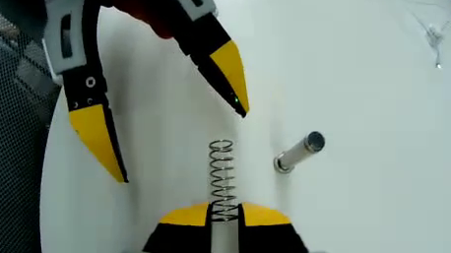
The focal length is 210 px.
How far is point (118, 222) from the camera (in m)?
0.13
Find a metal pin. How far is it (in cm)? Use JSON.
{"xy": [313, 143], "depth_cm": 10.1}
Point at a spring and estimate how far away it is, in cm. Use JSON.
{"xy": [221, 158], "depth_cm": 15.2}
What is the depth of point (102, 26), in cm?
22.3
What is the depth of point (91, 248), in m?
0.11
